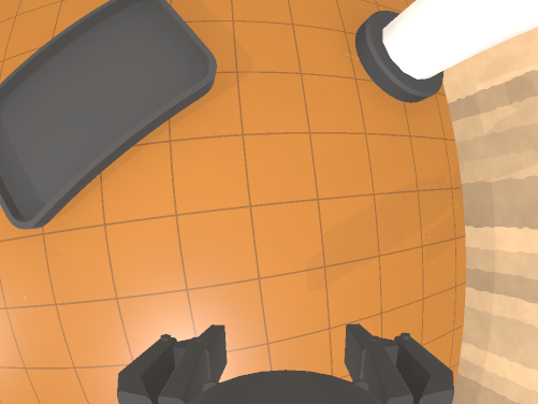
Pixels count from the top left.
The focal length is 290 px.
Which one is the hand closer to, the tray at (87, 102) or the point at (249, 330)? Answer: My pick is the point at (249, 330).
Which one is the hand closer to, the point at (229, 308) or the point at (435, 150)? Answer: My pick is the point at (229, 308).
